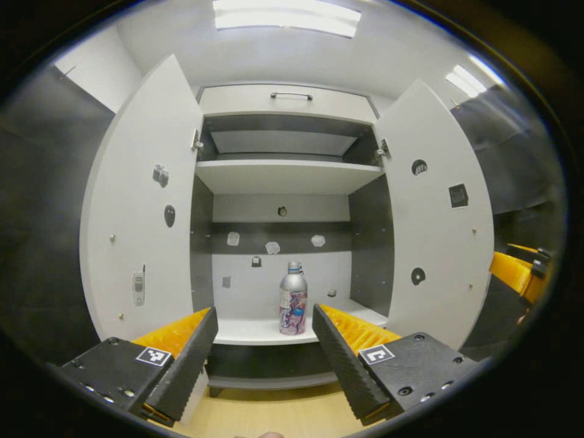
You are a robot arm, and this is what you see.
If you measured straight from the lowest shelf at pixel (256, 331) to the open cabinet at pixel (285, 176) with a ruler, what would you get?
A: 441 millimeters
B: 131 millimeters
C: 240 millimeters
A
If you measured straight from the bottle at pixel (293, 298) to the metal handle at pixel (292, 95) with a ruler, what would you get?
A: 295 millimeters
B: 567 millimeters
B
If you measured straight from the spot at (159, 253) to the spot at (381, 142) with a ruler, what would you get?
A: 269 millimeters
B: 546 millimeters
B
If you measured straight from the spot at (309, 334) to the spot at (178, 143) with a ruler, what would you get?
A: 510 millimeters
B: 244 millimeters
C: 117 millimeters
A
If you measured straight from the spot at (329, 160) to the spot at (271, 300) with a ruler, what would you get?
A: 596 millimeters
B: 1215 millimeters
A
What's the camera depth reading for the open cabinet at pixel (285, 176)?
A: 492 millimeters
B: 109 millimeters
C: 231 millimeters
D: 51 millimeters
A
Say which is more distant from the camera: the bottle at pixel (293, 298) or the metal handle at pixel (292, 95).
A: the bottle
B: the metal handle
B
